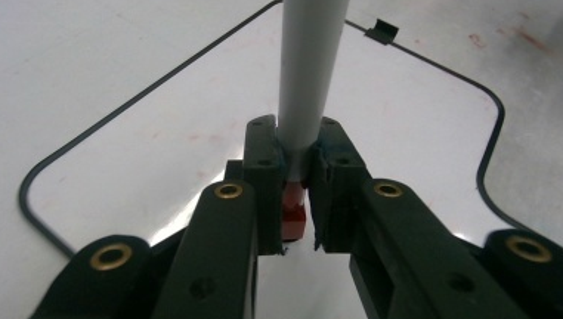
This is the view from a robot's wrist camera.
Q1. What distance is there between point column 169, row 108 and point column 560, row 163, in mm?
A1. Approx. 208 mm.

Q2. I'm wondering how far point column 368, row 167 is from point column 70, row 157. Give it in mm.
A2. Approx. 135 mm.

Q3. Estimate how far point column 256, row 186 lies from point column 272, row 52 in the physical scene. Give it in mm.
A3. Approx. 131 mm.

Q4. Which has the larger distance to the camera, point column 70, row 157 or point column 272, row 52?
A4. Point column 272, row 52.

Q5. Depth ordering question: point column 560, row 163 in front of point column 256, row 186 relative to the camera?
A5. Nope.

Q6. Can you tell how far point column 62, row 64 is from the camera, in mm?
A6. Approx. 171 mm.

